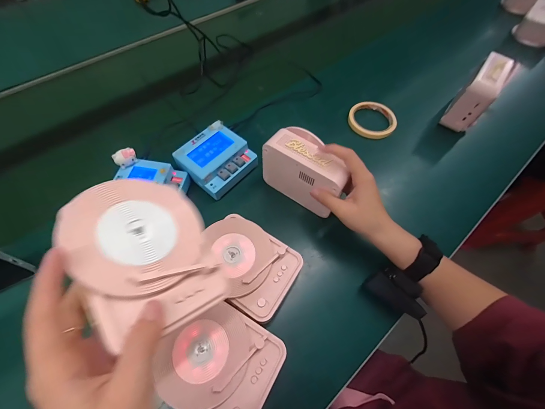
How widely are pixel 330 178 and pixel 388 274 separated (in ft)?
0.474

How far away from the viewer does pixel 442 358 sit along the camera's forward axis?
445 mm

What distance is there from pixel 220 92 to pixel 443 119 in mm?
472

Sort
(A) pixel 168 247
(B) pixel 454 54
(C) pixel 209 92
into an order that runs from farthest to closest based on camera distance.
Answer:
(B) pixel 454 54, (C) pixel 209 92, (A) pixel 168 247

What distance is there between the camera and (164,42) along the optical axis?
1.857 ft

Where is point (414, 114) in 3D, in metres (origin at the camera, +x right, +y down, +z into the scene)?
(0.386, -0.246, 0.660)

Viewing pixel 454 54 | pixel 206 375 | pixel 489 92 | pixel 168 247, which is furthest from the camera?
pixel 454 54

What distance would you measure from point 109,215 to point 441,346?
56.4 centimetres

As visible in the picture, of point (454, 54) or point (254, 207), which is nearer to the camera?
point (254, 207)

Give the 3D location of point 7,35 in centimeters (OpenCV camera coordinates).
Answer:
(-74.6, -47.8, 68.3)

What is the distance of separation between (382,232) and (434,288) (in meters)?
0.112

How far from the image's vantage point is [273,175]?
1.280 ft

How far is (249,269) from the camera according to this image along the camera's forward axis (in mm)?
301

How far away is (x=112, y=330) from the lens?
16.1 centimetres

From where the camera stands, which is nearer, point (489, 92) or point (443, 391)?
point (443, 391)

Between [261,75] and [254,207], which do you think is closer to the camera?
[254,207]

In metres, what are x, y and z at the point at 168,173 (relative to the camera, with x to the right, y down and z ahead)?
(-0.163, -0.049, 0.380)

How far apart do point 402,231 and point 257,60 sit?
0.509 m

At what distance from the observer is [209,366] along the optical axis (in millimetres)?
252

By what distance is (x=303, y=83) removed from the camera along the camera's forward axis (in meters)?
0.541

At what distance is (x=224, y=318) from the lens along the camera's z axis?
0.276m

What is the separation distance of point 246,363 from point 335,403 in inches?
8.47

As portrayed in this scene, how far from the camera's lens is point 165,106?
535mm
